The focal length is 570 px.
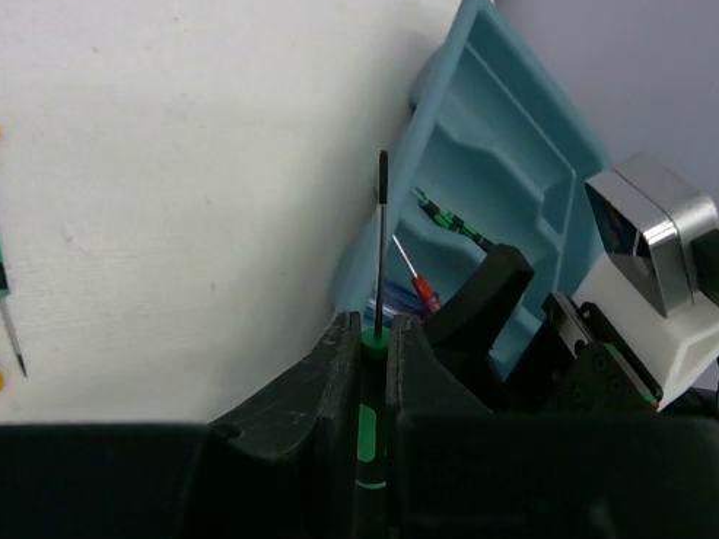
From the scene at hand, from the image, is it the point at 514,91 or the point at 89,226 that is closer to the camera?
the point at 89,226

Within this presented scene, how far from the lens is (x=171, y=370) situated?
399mm

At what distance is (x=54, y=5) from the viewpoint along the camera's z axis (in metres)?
0.390

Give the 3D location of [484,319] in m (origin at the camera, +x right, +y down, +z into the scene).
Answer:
(0.051, 0.020, 0.227)

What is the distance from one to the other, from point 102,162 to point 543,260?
47.0 centimetres

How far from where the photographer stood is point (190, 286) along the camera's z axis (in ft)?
1.370

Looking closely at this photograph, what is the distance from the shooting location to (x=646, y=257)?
0.553 ft

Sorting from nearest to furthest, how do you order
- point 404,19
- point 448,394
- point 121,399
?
point 448,394 → point 121,399 → point 404,19

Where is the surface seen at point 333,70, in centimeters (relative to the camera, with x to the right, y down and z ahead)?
(-2.4, -19.0, 54.3)

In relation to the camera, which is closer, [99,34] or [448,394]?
[448,394]

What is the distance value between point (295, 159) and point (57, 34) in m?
0.192

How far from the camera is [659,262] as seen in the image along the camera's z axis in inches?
6.56

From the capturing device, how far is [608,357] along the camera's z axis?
0.624ft

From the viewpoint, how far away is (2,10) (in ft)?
1.214

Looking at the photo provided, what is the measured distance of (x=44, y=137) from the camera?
0.373 meters

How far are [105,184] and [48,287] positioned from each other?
0.078 m

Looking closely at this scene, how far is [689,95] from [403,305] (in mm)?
432

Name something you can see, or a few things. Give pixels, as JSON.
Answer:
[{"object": "black-green screwdriver", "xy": [382, 220]}]
